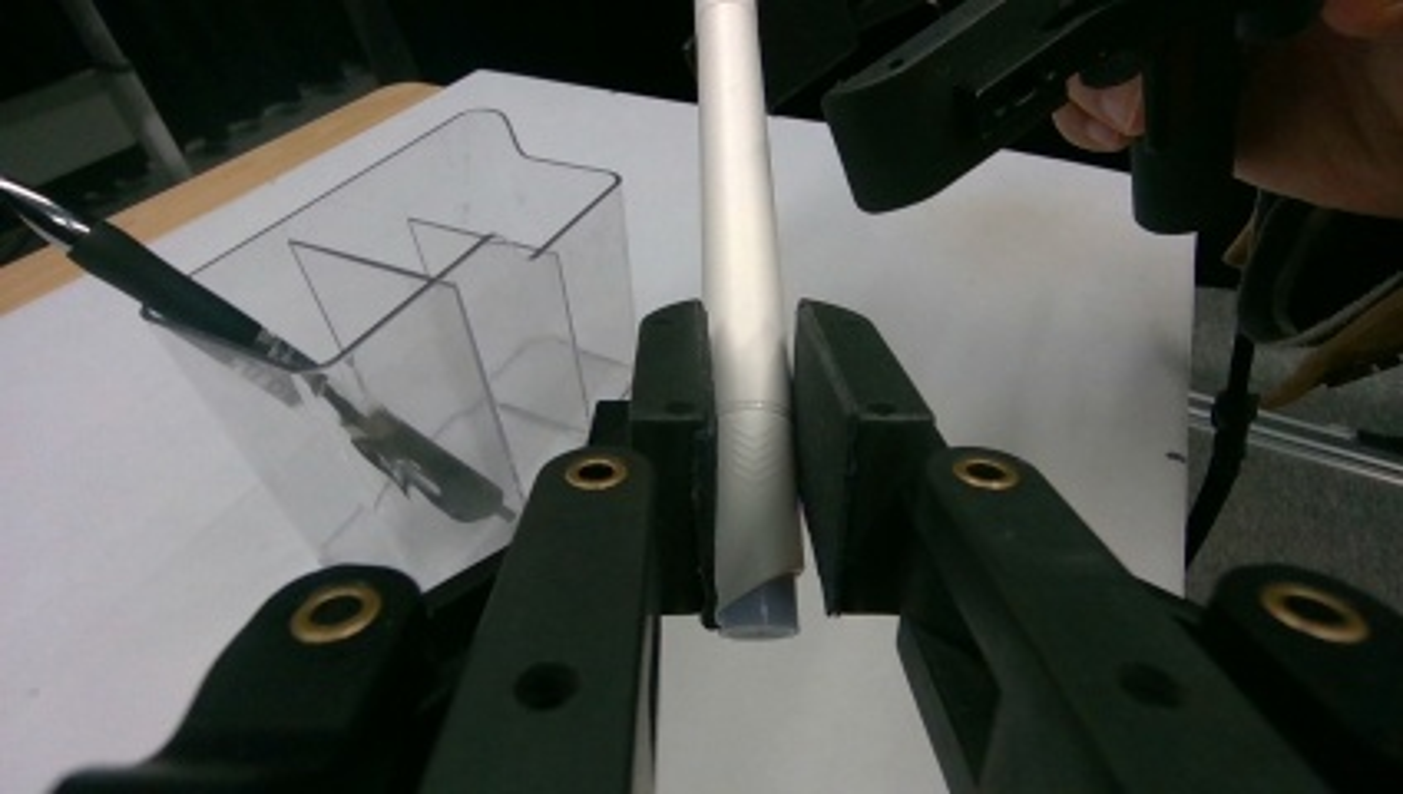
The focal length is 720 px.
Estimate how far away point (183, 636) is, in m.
0.219
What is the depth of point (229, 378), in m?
0.168
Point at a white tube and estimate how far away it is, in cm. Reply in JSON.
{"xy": [742, 292], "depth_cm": 10.1}
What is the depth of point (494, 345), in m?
0.199
